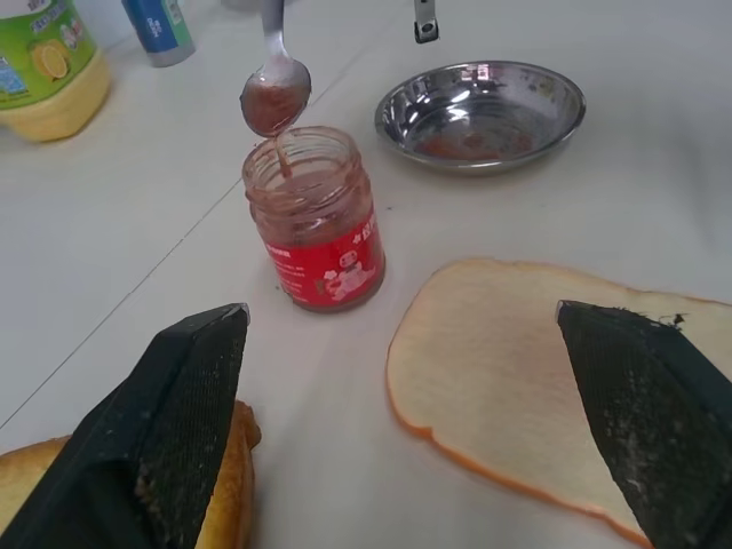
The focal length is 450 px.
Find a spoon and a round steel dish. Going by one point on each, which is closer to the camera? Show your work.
Spoon: at (276, 94), depth ≈ 18.1 cm
Round steel dish: at (478, 117), depth ≈ 33.6 cm
Depths: 18.1 < 33.6
Answer: spoon
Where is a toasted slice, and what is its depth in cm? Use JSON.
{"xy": [482, 383], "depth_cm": 18.5}
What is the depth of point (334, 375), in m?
0.211
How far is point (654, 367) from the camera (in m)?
0.068
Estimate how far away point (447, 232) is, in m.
0.264
